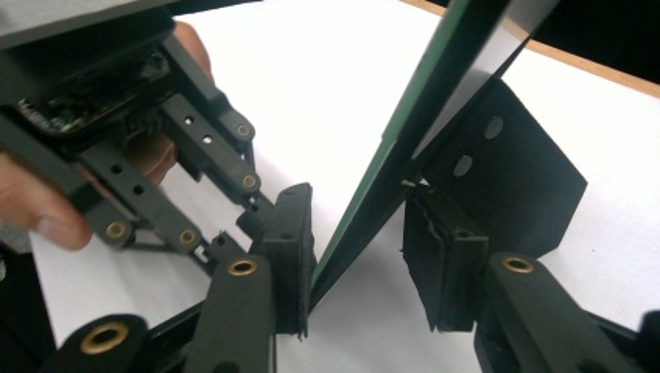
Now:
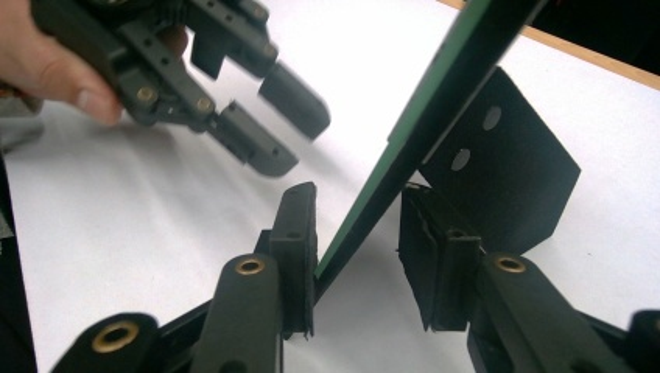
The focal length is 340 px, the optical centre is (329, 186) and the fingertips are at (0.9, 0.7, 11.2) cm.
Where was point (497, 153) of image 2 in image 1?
[499, 161]
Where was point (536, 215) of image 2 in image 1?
[541, 224]
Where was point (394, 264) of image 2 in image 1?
[398, 268]
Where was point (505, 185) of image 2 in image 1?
[507, 190]
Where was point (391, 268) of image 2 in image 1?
[394, 271]
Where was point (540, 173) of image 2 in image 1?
[545, 182]
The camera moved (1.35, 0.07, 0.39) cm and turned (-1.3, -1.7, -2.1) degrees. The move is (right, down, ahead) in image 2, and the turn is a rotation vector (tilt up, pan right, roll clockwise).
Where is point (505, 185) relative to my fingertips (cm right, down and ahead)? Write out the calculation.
Same point in image 1: (507, 190)
Lens distortion: small, but there's too little parallax to triangulate reliably
Depth by eye: about 17.6 cm
Right of the camera = (x - centre x) * depth / focal length = (505 - 329) * 17.6 / 340 = 9.1 cm
Down from the camera = (y - centre y) * depth / focal length = (185 - 186) * 17.6 / 340 = -0.1 cm
Offset = (right, down, depth) - fingertips = (9.1, -0.1, 17.6) - (0.9, 0.7, 11.2) = (8.2, -0.8, 6.4) cm
Between the fingers? no
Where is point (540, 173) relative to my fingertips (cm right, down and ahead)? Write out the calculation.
Same point in image 1: (545, 182)
Lens distortion: small
Without the rotation = (545, 182) rotated by (1.3, 1.7, 2.1) degrees = (560, 182)
Parallax in x = 560 - 540 = 20 px
Pixels from centre = 560 - 329 = 231 px
Depth = (focal length * move right - pixels from centre * move ahead) / parallax = (340 * 1.35 - 231 * 0.39) / 20 = (459 - 90.09) / 20 = 368.91 / 20 = 18.4 cm
Right of the camera: about 11.6 cm
Down from the camera: about -0.7 cm
Offset = (right, down, depth) - fingertips = (11.6, -0.7, 18.4) - (0.9, 0.7, 11.2) = (10.7, -1.4, 7.2) cm
Between the fingers? no
